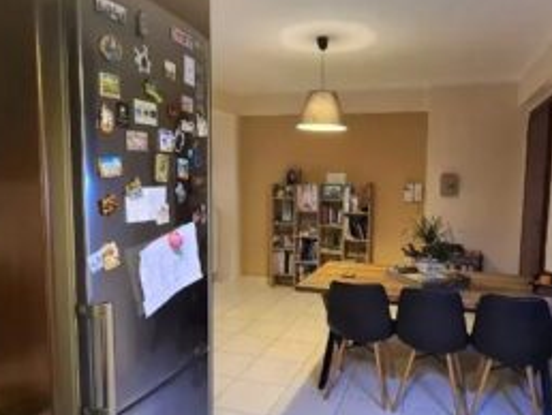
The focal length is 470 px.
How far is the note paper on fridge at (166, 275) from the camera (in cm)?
141.4
